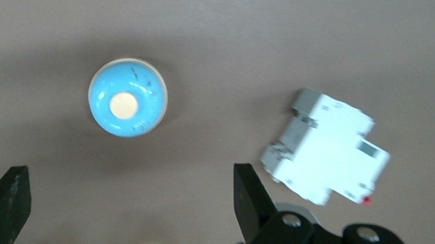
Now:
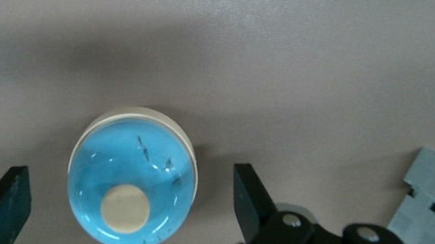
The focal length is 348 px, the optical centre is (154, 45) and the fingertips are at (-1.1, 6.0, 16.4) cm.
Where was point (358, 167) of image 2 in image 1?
[265, 99]
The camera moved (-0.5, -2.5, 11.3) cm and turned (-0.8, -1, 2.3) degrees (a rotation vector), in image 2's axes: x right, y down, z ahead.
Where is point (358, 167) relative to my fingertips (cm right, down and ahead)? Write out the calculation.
In image 1: (265, 99)
Lens distortion: small
Without the rotation = (265, 99) rotated by (0.8, 1, -2.3) degrees = (273, 90)
Disparity in x = 273 - 358 = -85 px
Pixels from centre = 273 - 154 = 119 px
Depth = (focal length * move right - pixels from centre * move ahead) / disparity = (348 * (-0.5) - 119 * 11.3) / (-85) = (-174 - 1344.7) / (-85) = -1518.7 / (-85) = 17.9 cm
Right of the camera ~ 10.7 cm
Down from the camera ~ 6.4 cm
Offset = (right, down, depth) - fingertips = (10.7, 6.4, 17.9) - (-1.1, 6.0, 16.4) = (11.8, 0.4, 1.5) cm
Is that point where the fingertips would close? no
